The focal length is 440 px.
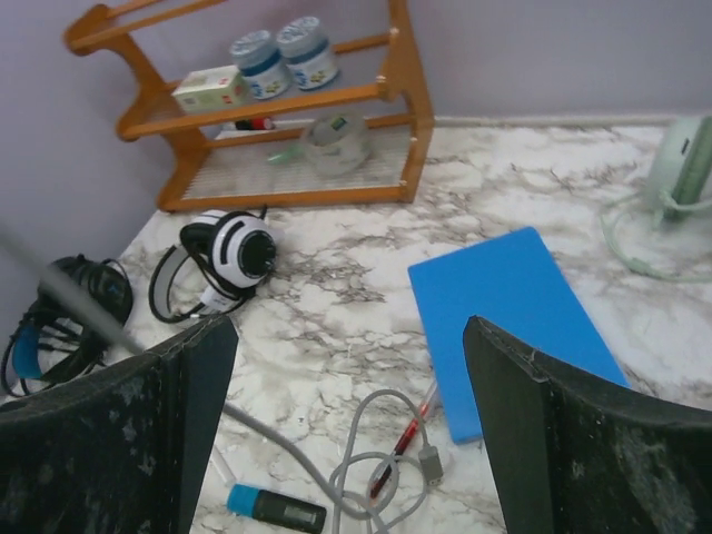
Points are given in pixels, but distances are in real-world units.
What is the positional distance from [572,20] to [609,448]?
60.9 centimetres

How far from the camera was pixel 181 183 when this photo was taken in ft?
2.77

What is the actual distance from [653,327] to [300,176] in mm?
554

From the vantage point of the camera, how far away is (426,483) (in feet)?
1.32

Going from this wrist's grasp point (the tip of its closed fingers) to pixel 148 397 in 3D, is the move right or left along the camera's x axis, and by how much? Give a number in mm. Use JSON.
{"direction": "left", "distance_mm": 42}

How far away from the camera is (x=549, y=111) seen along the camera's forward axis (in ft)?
2.08

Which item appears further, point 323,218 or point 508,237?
point 323,218

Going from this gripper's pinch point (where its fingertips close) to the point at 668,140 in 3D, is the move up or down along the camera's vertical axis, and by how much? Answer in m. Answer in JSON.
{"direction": "up", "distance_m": 0.146}

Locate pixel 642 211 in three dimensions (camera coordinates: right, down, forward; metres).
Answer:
(0.321, -0.066, 0.490)

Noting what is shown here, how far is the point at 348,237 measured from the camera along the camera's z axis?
24.74 inches

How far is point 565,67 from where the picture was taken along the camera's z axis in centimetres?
57.3

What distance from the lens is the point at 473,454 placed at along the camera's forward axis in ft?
1.32

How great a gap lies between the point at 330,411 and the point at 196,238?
303 mm

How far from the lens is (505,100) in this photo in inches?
25.53

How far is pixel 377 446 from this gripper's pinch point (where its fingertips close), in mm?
331

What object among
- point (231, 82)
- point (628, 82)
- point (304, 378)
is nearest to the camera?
point (304, 378)

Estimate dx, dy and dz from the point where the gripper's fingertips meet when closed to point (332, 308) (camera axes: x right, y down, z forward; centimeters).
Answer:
(-2.9, 3.0, 41.3)

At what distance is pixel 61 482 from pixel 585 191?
581 mm

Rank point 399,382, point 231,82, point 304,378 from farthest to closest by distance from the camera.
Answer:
point 231,82 → point 304,378 → point 399,382

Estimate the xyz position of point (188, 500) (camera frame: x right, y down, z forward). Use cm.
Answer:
(-4.8, 6.4, 12.1)

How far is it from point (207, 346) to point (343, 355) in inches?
15.48

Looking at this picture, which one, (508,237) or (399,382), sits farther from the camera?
(508,237)

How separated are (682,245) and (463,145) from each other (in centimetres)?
32.2

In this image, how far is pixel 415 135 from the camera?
2.078 feet

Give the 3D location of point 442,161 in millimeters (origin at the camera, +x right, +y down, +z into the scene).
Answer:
(124, -163, 655)

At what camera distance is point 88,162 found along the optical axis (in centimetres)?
78.4

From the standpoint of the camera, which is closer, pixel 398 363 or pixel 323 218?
pixel 398 363
